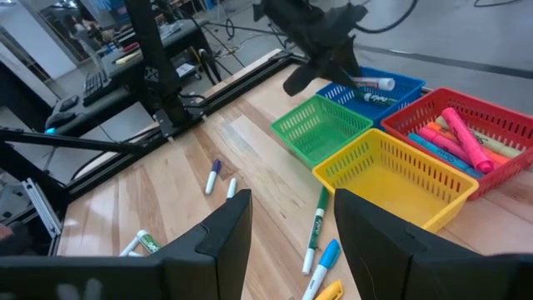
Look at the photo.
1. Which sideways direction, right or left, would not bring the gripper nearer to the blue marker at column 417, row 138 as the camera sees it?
left
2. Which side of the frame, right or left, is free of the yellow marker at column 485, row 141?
left
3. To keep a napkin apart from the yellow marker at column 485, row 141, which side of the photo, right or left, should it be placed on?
left
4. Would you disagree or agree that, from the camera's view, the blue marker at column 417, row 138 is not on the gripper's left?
agree
